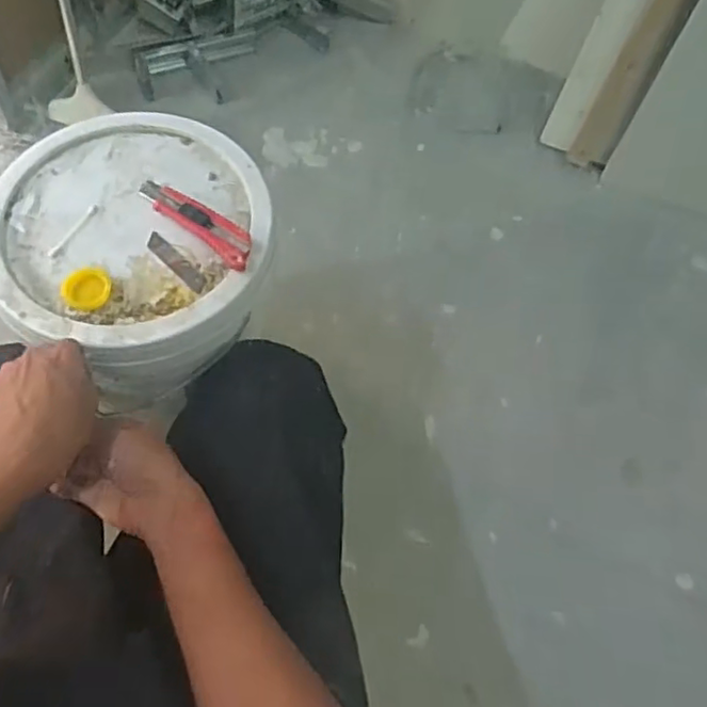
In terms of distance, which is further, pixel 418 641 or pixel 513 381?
pixel 513 381

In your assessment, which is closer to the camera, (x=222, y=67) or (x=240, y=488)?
(x=240, y=488)

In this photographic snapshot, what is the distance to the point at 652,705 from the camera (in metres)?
0.92

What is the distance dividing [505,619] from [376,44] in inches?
39.40

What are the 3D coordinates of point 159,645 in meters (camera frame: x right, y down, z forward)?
(-0.142, 0.206, 0.484)

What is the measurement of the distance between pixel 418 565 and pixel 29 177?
653mm

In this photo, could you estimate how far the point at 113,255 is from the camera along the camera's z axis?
61.6 cm

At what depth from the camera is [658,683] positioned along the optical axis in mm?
918

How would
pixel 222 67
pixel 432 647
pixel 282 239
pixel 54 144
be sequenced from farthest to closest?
pixel 222 67 → pixel 282 239 → pixel 432 647 → pixel 54 144

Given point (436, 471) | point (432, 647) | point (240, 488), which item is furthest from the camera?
point (436, 471)

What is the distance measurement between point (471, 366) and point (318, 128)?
530 millimetres

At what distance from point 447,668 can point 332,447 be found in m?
0.34

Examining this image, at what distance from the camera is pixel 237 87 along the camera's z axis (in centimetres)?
118.6

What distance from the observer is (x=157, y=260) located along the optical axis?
620 mm

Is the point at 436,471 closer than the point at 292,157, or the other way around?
the point at 436,471

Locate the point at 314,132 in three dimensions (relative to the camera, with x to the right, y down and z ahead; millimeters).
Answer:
(-77, -409, 1178)

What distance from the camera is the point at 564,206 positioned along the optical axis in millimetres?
1182

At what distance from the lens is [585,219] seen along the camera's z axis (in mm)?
1170

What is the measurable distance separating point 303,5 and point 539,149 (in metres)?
0.53

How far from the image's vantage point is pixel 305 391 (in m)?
0.67

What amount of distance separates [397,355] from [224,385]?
39.4 cm

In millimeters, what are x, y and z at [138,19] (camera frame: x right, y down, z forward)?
(-426, -658, 1205)

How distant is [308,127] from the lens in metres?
1.18
